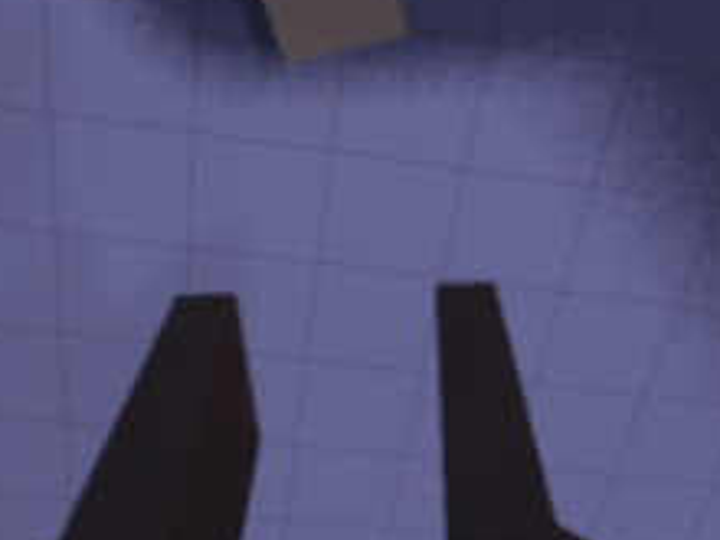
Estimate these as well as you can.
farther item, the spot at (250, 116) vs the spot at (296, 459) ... the spot at (296, 459)
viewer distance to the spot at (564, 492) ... 24.5 cm
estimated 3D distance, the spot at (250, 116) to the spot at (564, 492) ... 12.8 cm
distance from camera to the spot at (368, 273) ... 20.8 cm
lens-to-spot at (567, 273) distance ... 20.6 cm
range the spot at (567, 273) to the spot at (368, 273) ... 4.4 cm
